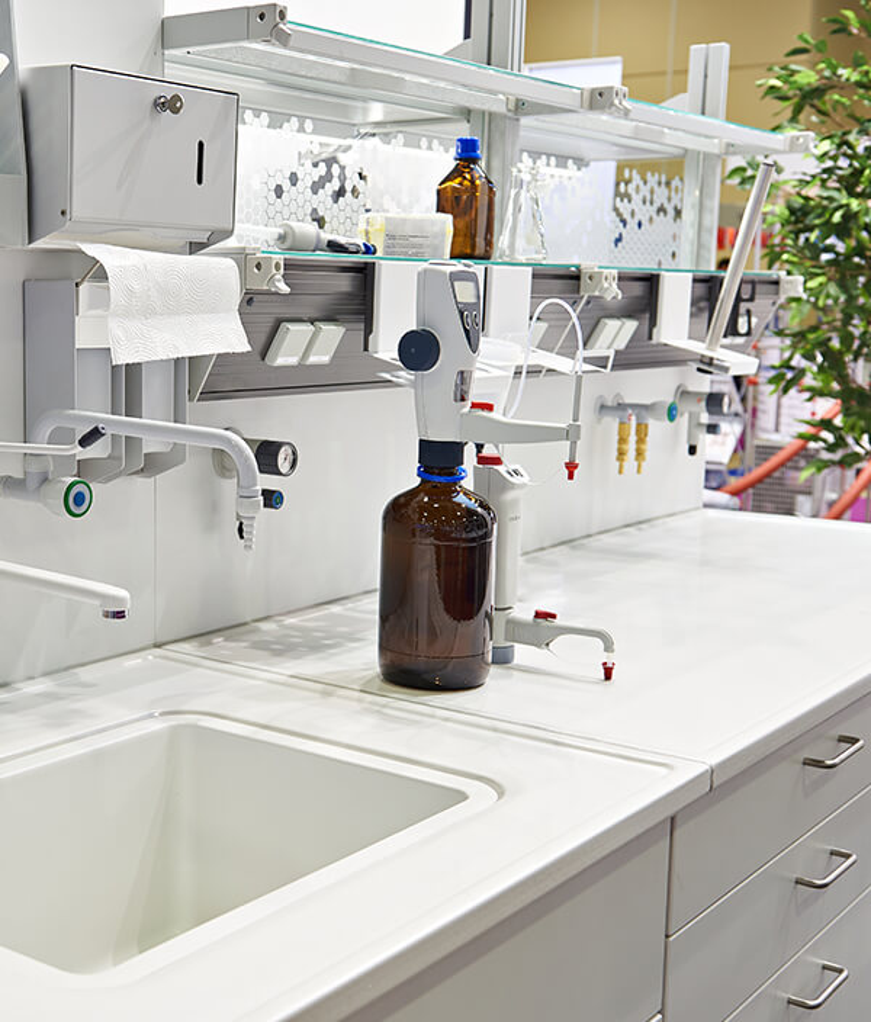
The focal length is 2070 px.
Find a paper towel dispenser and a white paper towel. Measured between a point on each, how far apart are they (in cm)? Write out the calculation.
Paper towel dispenser: pixel (128, 158), depth ≈ 234.6 cm
White paper towel: pixel (170, 304), depth ≈ 241.0 cm
Difference in the image plane ≈ 16.3 cm
Depth difference = 241.0 - 234.6 = 6.4 cm
Distance = √(difference in the image plane² + depth difference²) = √(16.3² + 6.4²) = 17.5 cm
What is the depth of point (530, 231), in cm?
321.9
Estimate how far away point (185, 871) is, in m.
2.47
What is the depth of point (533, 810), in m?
2.22
